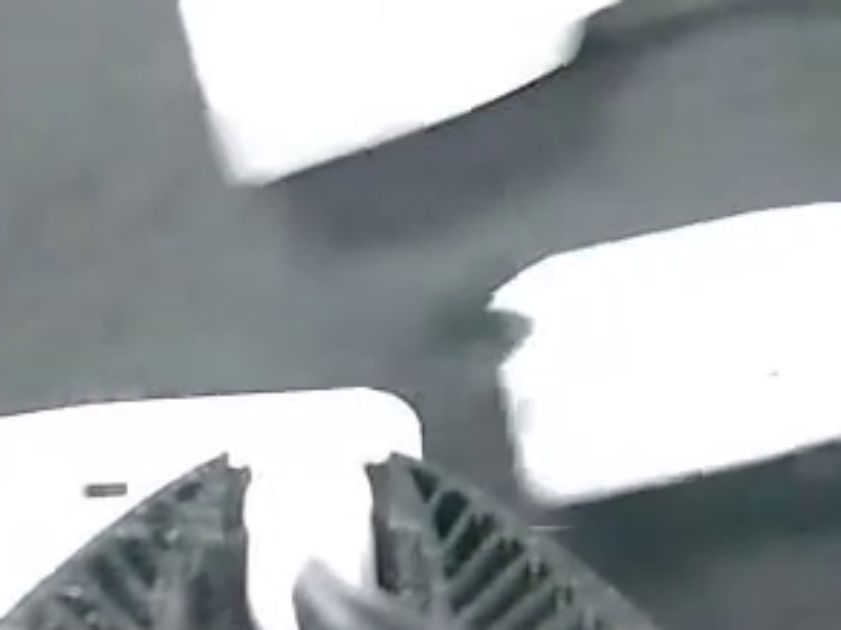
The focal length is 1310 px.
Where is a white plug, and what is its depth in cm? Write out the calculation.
Position in the image: (686, 354)
Endpoints: (706, 224), (759, 461)
Size in the image = √((759 - 706)² + (461 - 224)²) = 243 px
Physical size ≈ 3.2 cm
Depth = focal length · physical size / size in the image = 1310 · 3.2 / 243 = 17.3 cm
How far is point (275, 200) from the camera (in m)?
0.199
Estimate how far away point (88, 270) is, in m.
0.198
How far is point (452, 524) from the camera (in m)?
0.123
